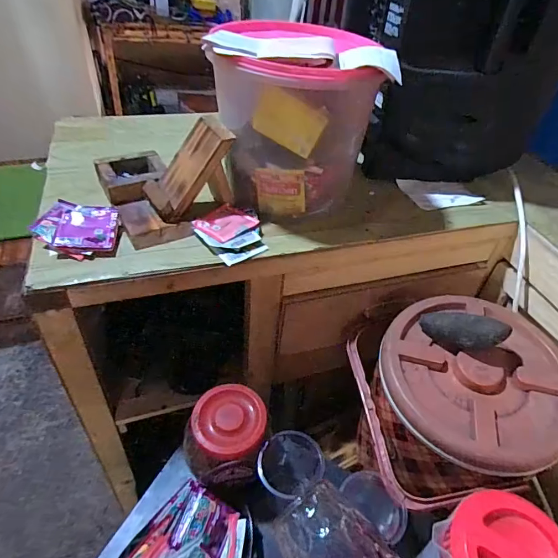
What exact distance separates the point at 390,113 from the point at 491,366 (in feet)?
1.489

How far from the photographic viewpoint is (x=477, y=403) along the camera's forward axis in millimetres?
541

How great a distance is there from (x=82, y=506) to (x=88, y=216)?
0.982 metres

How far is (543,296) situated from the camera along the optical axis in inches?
26.72

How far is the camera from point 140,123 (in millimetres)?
958

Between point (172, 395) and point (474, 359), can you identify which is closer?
point (474, 359)

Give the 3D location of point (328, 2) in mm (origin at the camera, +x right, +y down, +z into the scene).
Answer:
(125, -693, 999)

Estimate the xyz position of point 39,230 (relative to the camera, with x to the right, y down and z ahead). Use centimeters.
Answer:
(-33.0, -6.8, 58.3)

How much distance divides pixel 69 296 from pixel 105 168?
9.37 inches

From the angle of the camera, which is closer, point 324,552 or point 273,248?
point 324,552

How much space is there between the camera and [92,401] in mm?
681

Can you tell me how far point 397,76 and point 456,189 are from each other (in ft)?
1.131

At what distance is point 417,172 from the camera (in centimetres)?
77.1

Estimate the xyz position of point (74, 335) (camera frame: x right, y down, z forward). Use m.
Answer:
(-0.283, 0.078, 0.587)

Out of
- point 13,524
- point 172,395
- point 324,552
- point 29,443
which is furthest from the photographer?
point 29,443

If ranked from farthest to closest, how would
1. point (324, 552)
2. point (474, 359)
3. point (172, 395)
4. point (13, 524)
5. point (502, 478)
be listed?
point (13, 524)
point (172, 395)
point (474, 359)
point (502, 478)
point (324, 552)

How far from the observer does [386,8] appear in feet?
2.207

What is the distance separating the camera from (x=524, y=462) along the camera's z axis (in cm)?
48.5

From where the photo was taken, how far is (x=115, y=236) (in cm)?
59.0

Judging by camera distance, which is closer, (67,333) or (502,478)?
(502,478)

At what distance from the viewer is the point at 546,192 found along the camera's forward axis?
80.0 centimetres

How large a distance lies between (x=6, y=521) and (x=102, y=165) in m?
1.067

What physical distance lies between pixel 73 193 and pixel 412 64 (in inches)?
23.45
